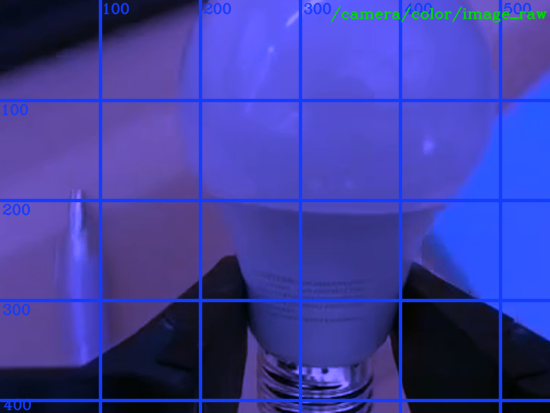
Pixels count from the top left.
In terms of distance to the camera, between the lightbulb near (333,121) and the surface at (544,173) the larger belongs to the surface at (544,173).
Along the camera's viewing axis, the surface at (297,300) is 0.083 m out.
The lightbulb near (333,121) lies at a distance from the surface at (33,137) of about 0.110 m.
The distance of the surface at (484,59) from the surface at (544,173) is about 0.131 m.
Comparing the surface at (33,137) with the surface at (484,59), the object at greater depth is the surface at (33,137).
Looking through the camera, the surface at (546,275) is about 0.184 m away.
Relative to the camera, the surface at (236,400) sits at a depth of 0.090 m.
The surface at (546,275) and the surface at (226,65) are 0.166 m apart.
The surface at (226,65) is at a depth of 0.069 m.
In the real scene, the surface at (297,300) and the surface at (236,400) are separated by 0.024 m, point to point.
